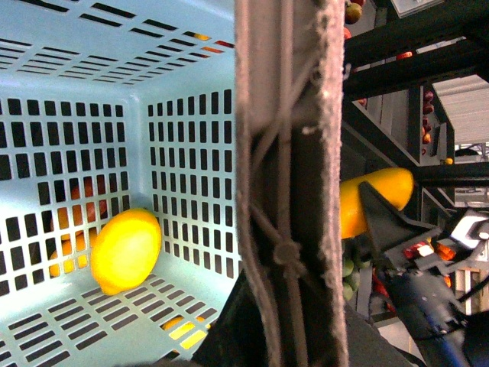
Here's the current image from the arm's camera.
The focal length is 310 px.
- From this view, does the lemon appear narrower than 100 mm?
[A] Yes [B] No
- A
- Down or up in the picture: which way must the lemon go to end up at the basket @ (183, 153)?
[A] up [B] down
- A
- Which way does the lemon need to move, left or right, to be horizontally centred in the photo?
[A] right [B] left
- A
